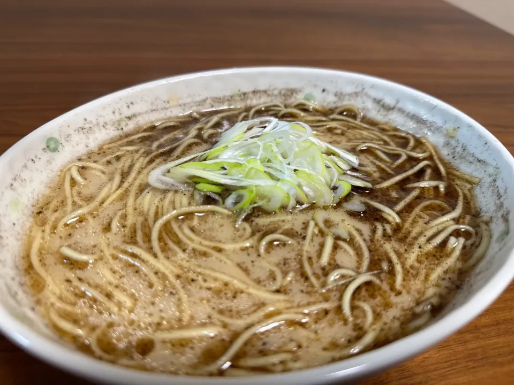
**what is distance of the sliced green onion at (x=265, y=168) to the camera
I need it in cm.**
18.2 cm

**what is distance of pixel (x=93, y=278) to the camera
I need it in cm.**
15.5 cm

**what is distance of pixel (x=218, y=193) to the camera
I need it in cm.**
18.1 cm

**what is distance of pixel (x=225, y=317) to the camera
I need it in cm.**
14.7 cm

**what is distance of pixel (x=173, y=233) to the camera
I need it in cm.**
16.9 cm

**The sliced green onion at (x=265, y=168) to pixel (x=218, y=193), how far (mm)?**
19 mm

